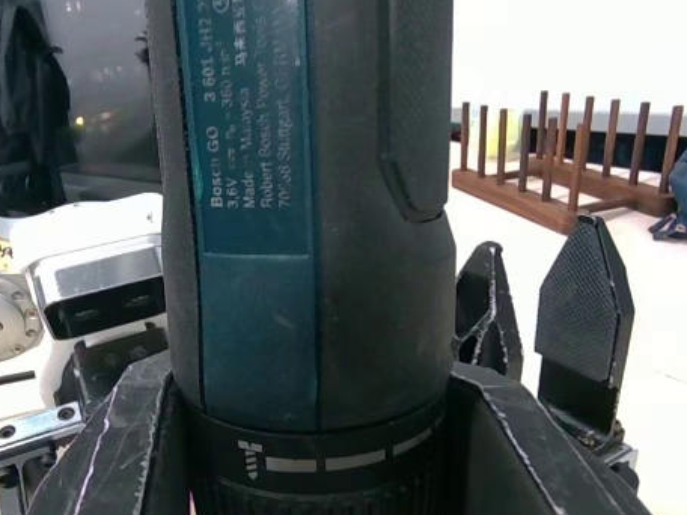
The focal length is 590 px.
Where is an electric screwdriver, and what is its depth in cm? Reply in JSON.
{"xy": [302, 57], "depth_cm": 5.9}
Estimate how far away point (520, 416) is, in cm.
7.0
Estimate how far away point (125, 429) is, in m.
0.07
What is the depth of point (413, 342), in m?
0.07
